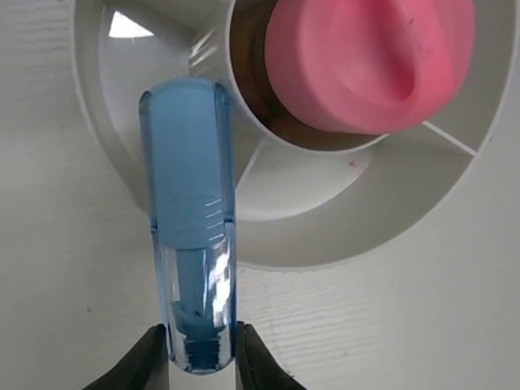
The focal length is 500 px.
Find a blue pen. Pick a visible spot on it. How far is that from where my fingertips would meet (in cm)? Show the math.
Where the fingertips would meet: at (203, 335), depth ~ 14.9 cm
Blue pen: at (183, 113), depth ~ 13.8 cm
Forward = object depth - fingertip depth = 13.8 - 14.9 = -1.1 cm
Right of the fingertips ~ -0.5 cm
Down from the fingertips ~ -6.2 cm
Straight-line distance = sqrt(forward**2 + right**2 + down**2) = sqrt((-1.1)**2 + (-0.5)**2 + (-6.2)**2) = 6.3 cm
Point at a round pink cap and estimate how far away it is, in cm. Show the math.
Position in the image: (369, 50)
Edges: (266, 48), (472, 48)
Apparent size = 472 - 266 = 206 px
True size ~ 4.4 cm
Depth = focal length * true size / apparent size = 500 * 4.4 / 206 = 10.7 cm
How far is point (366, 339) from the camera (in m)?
0.310
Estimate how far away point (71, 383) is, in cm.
28.6
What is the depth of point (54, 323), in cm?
27.3
